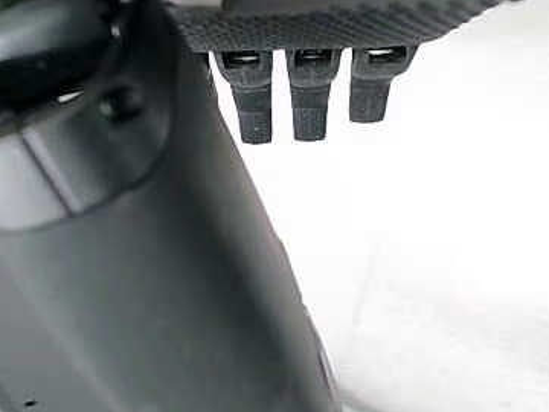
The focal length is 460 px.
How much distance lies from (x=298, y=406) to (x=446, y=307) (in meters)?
0.58

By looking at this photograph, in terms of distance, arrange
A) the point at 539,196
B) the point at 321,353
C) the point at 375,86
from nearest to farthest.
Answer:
the point at 321,353 → the point at 375,86 → the point at 539,196

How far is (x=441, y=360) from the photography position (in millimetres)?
611

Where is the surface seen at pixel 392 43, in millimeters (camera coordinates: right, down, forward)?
(24, -33, 93)

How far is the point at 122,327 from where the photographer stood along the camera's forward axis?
5.5cm

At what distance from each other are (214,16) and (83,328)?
0.05 meters

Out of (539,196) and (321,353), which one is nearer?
(321,353)

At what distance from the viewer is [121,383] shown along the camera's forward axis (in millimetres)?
59

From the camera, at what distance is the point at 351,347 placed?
0.69 m

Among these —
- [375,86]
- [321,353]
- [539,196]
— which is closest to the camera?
[321,353]

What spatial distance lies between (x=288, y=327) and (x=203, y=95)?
35 mm

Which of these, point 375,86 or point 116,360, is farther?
point 375,86

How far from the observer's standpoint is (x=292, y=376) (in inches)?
2.65

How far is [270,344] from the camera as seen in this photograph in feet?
0.21

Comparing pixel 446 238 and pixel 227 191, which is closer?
pixel 227 191

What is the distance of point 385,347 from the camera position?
25.87 inches

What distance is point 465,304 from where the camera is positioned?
1.933 feet

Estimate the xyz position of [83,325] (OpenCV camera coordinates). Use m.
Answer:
(-0.023, 0.014, 0.055)

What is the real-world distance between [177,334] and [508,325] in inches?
23.37

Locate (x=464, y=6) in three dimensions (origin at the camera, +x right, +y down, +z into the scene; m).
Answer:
(0.029, -0.030, 0.070)

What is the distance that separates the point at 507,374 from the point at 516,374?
1.0 centimetres

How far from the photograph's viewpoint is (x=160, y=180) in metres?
0.05

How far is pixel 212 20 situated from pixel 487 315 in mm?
590
